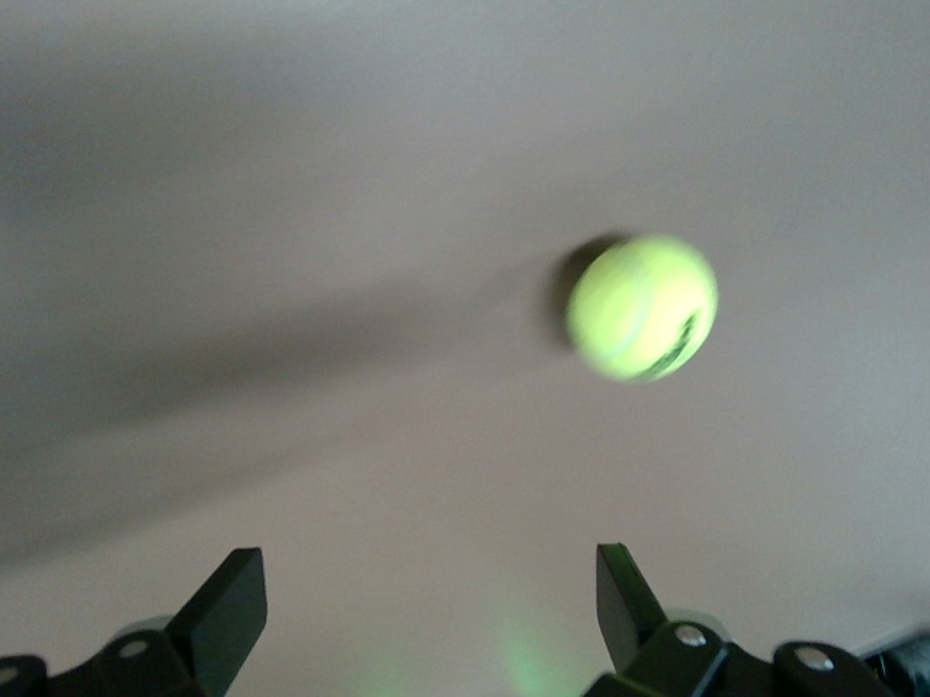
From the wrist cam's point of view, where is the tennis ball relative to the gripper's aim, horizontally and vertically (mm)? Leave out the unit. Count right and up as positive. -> [91, 66]
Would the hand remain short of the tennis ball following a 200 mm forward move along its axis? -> No
